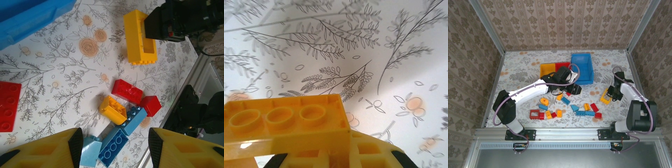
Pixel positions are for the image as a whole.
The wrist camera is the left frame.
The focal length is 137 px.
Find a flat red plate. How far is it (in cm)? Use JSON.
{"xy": [8, 105], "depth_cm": 17.4}
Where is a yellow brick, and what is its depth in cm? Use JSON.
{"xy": [112, 109], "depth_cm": 23.7}
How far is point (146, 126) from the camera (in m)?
0.320
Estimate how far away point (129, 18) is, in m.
0.260
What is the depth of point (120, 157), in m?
0.273
